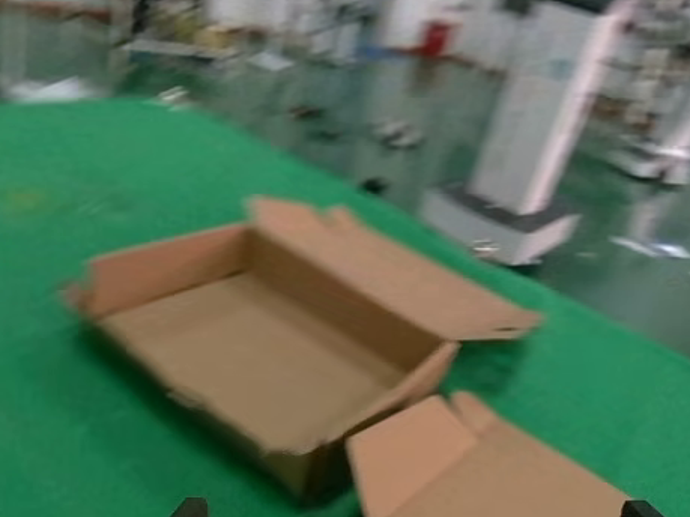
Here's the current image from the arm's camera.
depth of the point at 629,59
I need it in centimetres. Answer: About 539.6 cm.
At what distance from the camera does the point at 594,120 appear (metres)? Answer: About 5.686 m.
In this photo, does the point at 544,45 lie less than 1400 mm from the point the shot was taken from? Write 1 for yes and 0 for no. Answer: 0
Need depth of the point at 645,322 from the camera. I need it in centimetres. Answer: About 262.0 cm.
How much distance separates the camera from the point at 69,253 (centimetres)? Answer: About 57.5 cm.
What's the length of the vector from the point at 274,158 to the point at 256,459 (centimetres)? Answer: About 65.3 cm.
